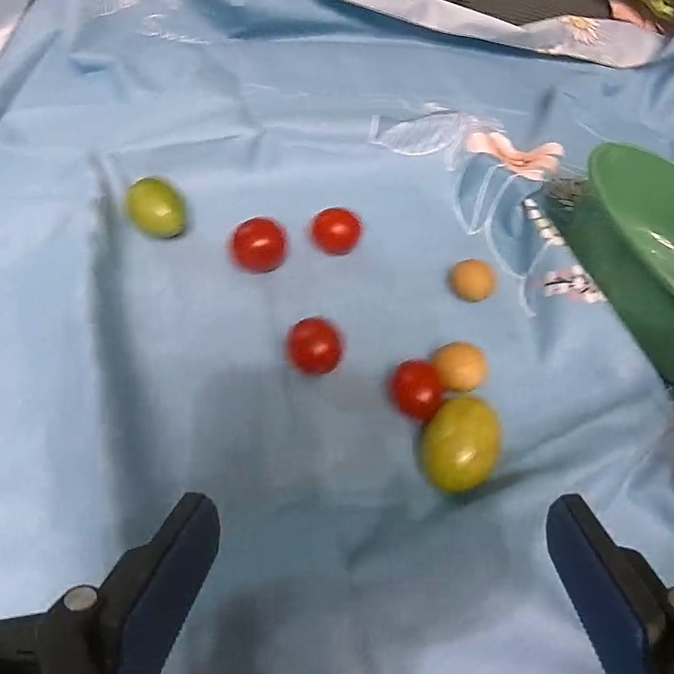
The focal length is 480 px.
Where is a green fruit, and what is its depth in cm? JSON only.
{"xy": [463, 434], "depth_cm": 20.4}
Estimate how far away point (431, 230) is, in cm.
31.8
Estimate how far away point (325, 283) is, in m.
0.27
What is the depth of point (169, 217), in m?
0.25
